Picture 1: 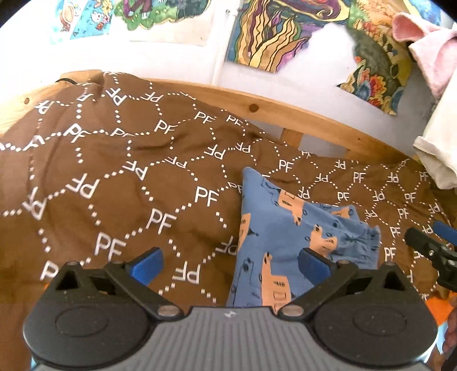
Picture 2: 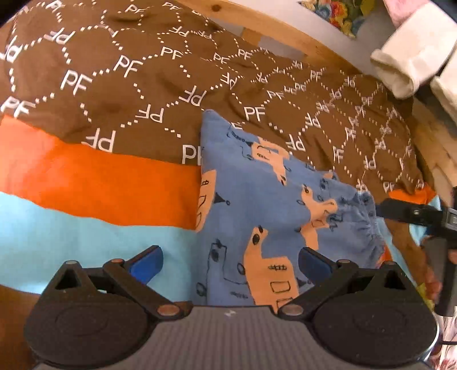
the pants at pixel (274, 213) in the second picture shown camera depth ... 0.182m
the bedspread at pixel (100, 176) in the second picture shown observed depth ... 0.158m
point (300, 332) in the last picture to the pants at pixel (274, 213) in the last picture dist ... 0.137m
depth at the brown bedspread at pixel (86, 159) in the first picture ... 0.207m
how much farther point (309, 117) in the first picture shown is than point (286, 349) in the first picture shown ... 0.410m
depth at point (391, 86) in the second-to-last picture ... 0.438m
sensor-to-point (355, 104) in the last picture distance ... 0.428m
